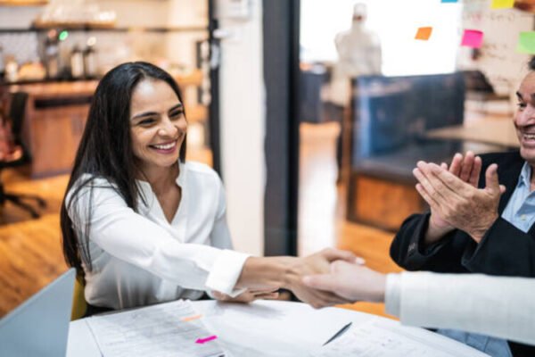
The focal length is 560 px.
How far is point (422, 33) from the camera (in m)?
2.633
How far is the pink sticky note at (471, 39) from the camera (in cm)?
248.2
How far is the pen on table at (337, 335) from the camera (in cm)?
138.5
